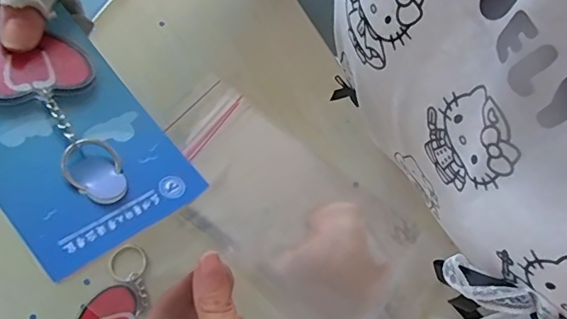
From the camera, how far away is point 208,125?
0.34 meters

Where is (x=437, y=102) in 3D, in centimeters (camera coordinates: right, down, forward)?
(7.2, -2.6, 21.8)

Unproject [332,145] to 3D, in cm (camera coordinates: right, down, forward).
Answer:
(3.5, -1.0, 33.5)

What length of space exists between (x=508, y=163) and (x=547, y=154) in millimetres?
17

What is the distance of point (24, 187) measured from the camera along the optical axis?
203mm

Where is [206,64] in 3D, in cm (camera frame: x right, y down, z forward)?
(-5.8, -7.1, 35.8)

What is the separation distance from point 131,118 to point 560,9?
7.45 inches

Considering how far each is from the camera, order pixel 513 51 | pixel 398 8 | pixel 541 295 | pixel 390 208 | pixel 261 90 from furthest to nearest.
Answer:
pixel 261 90
pixel 390 208
pixel 398 8
pixel 541 295
pixel 513 51

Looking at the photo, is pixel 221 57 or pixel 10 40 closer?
pixel 10 40

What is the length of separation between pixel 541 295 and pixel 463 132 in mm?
76

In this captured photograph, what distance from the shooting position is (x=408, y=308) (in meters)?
0.29

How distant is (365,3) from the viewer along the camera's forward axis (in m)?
0.23

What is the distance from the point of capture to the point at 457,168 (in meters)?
0.22

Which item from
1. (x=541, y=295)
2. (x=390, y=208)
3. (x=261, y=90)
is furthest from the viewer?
(x=261, y=90)

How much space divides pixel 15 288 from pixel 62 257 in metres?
0.14

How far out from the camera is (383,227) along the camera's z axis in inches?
12.29

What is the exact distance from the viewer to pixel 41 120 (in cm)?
22.0

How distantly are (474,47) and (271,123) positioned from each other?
0.17 metres

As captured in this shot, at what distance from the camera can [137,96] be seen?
0.35 metres

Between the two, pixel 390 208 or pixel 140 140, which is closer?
pixel 140 140

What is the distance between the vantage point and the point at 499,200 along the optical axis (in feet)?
0.65

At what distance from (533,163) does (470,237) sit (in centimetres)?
5.8
